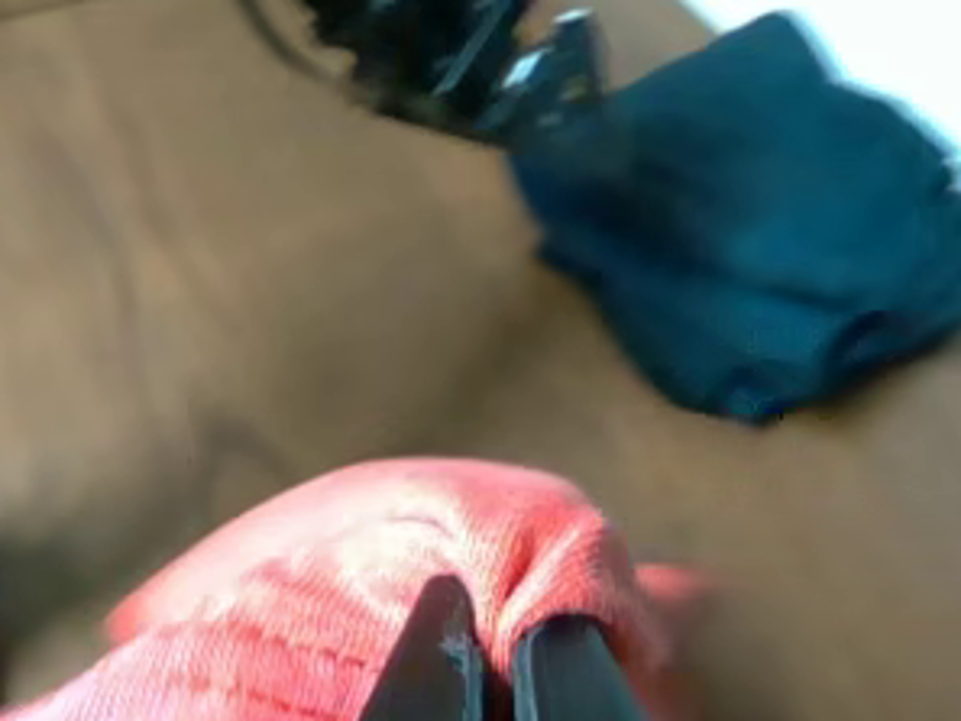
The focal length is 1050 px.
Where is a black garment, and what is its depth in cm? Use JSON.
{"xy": [762, 221], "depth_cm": 67.0}
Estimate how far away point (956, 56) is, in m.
0.77
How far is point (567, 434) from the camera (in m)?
0.67
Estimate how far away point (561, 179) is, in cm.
69.1
